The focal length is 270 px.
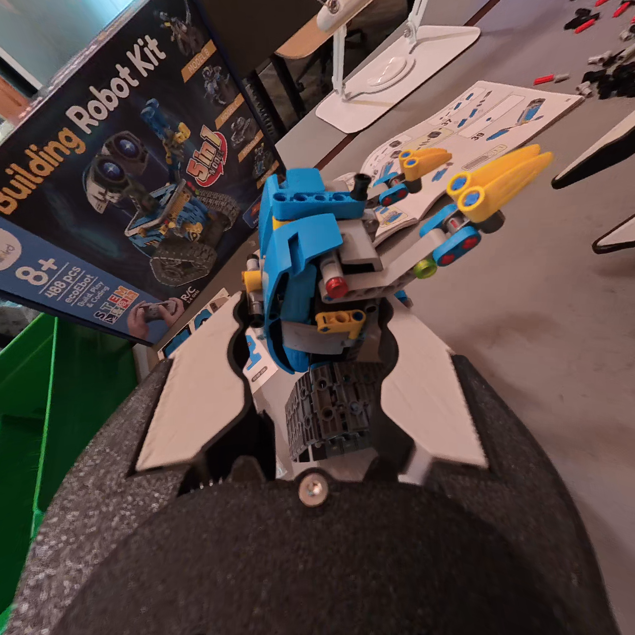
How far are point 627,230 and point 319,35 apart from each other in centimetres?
36.0

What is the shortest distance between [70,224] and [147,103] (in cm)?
13.6

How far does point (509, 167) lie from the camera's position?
8.8cm

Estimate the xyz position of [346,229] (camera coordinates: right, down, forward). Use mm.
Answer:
(12, -37, 112)

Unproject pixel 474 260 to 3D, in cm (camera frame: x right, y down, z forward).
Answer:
(13.4, -4.9, 22.9)

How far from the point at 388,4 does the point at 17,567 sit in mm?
3555

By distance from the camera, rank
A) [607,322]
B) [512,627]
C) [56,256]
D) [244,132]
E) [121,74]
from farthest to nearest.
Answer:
[244,132] > [56,256] > [121,74] > [607,322] > [512,627]

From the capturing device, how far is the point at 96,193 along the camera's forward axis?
25.7cm

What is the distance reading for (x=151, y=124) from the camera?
0.260 m

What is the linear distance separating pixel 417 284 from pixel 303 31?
0.312 m

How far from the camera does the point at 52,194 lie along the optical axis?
23.7 centimetres

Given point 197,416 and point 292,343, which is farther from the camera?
point 292,343

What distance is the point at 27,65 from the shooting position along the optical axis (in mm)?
2357

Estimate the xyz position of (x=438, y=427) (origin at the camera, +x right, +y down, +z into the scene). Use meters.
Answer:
(0.031, 0.028, 0.068)

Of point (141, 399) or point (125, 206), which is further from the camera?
point (125, 206)

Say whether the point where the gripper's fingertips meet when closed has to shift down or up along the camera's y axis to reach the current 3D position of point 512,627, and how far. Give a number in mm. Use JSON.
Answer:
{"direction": "down", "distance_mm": 58}

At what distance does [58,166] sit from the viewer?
0.232 m

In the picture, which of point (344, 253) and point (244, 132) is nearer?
point (344, 253)

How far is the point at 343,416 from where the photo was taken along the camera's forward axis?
0.491 feet

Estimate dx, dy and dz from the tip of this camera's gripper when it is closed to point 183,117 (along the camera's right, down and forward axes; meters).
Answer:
(-0.138, -0.192, 0.123)

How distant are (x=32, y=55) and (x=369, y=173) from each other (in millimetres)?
3971

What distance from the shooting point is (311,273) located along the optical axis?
108mm

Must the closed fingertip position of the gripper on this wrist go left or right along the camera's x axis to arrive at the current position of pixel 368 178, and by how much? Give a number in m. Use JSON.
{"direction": "right", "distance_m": 0.021}

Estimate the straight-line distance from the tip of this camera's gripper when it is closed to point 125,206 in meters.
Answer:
0.257

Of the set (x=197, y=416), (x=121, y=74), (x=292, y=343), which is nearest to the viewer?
(x=197, y=416)

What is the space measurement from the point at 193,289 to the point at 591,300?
16.31 inches

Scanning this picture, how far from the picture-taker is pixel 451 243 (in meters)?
0.094
